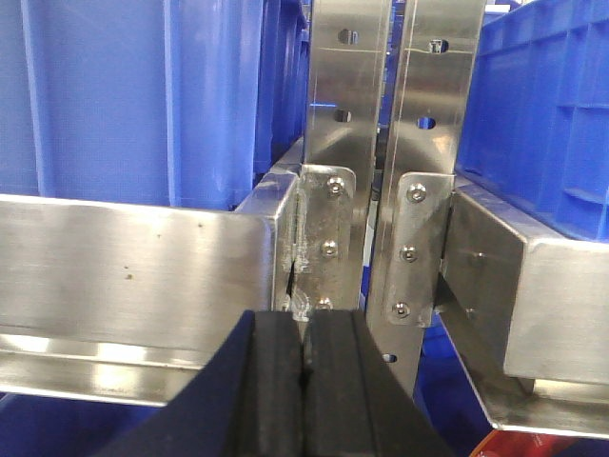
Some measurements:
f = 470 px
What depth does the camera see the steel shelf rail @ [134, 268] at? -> 0.215 meters
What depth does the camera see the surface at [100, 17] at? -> 0.232 meters
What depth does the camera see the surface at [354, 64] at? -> 0.297 meters
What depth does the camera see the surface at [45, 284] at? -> 0.220 meters
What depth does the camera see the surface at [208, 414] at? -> 0.072 meters
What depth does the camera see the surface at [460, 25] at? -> 0.287 meters
